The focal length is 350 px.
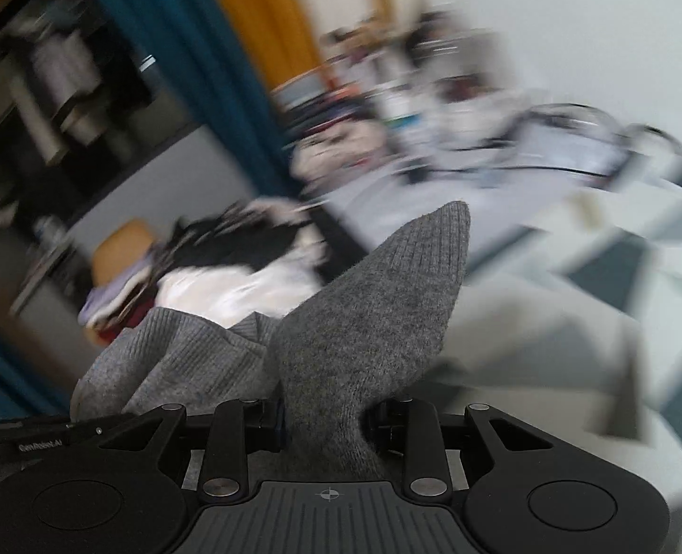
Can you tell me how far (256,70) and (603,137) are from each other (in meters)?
1.119

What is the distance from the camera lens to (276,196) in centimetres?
140.3

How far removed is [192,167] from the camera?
2.561 metres

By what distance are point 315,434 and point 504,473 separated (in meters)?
0.060

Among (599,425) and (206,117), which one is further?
(206,117)

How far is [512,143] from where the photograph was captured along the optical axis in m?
0.587

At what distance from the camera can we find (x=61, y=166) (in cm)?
227.2

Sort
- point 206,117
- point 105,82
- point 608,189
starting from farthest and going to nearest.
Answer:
point 105,82, point 206,117, point 608,189

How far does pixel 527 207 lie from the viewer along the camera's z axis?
439mm

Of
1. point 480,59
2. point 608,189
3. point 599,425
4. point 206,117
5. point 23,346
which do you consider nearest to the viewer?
point 599,425

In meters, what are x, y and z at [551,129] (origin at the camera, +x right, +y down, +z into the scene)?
(0.428, -0.305, 0.588)

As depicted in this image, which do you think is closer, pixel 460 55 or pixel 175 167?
pixel 460 55

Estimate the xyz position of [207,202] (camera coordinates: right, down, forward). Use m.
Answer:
(-1.080, -0.620, 2.725)

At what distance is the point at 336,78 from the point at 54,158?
2.258 m

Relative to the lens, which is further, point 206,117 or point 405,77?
point 206,117

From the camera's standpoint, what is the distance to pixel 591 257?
12.51 inches

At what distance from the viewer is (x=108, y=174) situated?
2.458 metres

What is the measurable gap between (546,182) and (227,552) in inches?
22.45

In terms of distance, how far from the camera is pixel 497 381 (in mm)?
267

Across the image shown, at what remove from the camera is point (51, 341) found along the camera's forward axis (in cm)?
175.3

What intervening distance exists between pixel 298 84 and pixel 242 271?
2.504ft

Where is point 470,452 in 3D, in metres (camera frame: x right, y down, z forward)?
(0.033, 0.043, 0.077)

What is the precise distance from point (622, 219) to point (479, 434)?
424 millimetres
